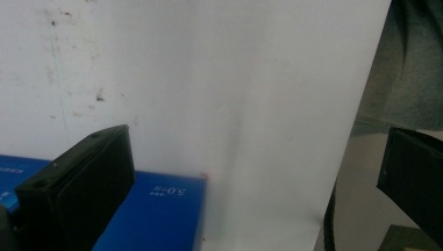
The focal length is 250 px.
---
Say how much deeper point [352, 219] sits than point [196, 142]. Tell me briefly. Around 0.857 meters, I think.
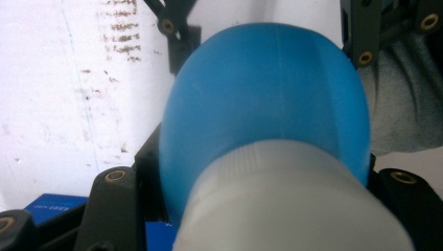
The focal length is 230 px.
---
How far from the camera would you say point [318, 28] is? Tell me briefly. Somewhere near 0.225 meters.
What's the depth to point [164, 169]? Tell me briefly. 0.092 meters.
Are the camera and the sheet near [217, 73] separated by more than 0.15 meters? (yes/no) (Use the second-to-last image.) Yes
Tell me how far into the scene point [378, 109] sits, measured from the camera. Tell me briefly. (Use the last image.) Point [378, 109] sits about 0.351 meters away.
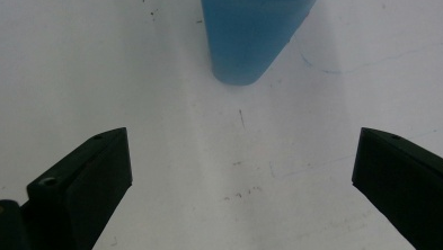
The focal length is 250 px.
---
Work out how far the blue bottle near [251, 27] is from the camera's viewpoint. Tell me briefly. Roughly 0.078 meters from the viewpoint.
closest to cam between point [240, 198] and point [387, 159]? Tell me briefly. It's point [387, 159].
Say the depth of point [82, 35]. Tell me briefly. Approximately 0.209 meters.
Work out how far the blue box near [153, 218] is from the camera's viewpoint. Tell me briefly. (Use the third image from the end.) Depth: 0.226 meters.
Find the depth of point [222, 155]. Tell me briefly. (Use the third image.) Somewhere near 0.214 meters.
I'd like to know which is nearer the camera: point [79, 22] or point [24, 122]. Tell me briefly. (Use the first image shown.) Point [79, 22], by the look of it.
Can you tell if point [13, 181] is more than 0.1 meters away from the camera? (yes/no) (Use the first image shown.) Yes
